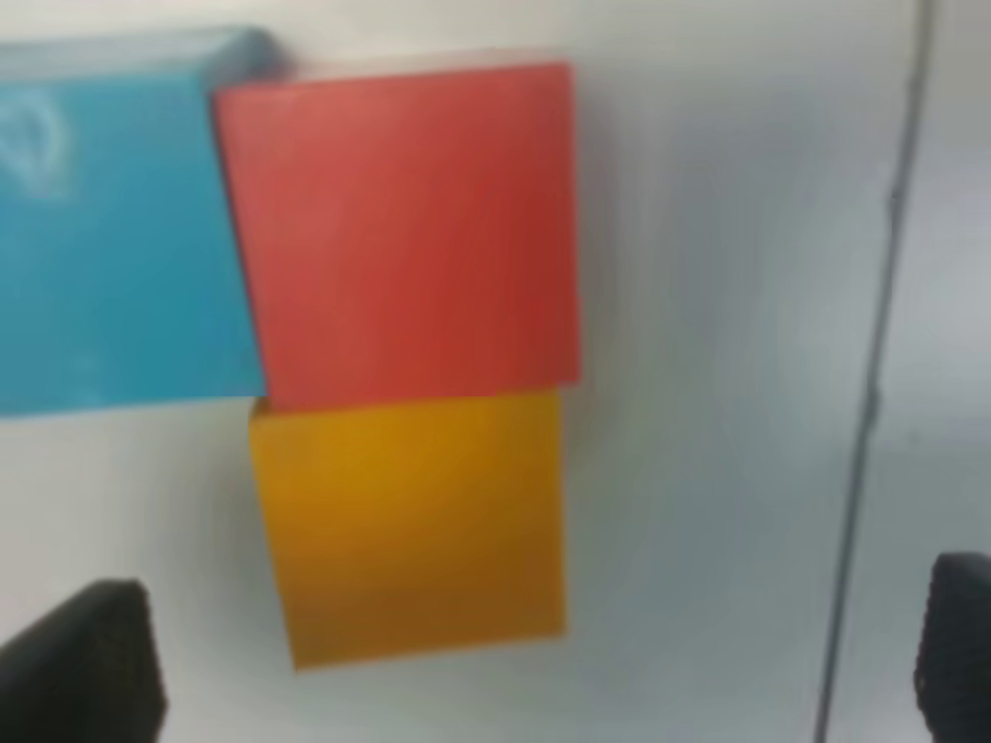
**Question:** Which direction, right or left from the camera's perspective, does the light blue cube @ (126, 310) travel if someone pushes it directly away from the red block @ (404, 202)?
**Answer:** left

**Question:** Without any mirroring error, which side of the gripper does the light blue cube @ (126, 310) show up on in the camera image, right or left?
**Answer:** left

